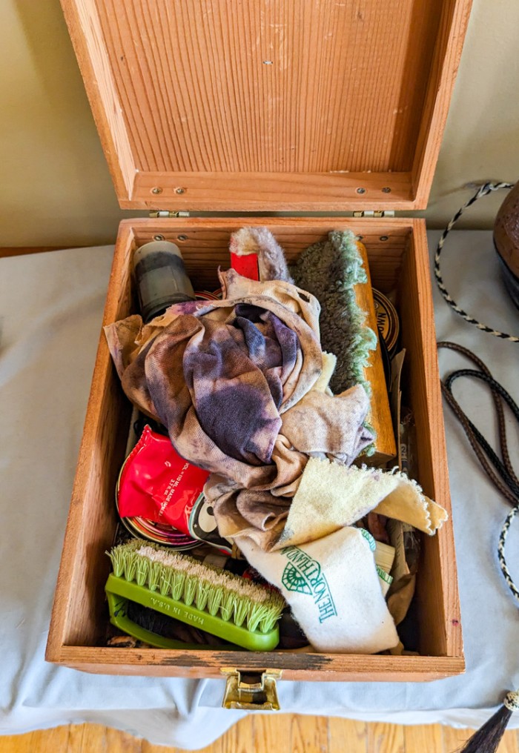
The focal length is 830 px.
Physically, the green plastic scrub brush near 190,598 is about 5.2 in in length.
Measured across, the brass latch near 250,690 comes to 1.5 in.
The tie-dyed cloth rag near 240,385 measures 8.1 in across.
